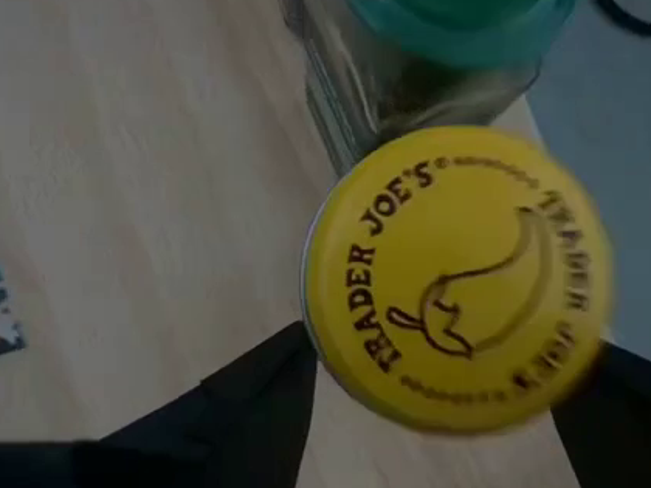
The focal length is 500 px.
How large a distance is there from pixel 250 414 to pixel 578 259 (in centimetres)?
5.6

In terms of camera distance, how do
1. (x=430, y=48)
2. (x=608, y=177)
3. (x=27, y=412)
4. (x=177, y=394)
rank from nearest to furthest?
(x=430, y=48) → (x=177, y=394) → (x=27, y=412) → (x=608, y=177)

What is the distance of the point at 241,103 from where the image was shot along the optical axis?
184mm

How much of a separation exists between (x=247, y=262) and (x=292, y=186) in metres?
0.031

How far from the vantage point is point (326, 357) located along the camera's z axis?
79 millimetres

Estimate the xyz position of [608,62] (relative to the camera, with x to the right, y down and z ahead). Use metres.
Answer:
(0.696, -0.448, 1.177)

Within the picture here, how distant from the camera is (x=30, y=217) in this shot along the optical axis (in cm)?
18.0

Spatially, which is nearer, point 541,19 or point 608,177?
point 541,19

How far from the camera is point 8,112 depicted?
0.182 m

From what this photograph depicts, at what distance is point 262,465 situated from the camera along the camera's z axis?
0.244 ft

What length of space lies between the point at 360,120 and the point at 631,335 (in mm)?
1270

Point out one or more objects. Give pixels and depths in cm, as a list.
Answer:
- yellow lid (458,279): 7.8 cm

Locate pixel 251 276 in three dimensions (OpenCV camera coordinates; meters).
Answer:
(-0.025, 0.011, 0.179)

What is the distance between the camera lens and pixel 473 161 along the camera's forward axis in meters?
0.080

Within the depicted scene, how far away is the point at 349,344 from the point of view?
7.8cm

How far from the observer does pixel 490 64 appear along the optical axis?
0.279 feet

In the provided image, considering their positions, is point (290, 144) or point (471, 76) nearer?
point (471, 76)

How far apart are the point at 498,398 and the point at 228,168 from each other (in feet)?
0.434
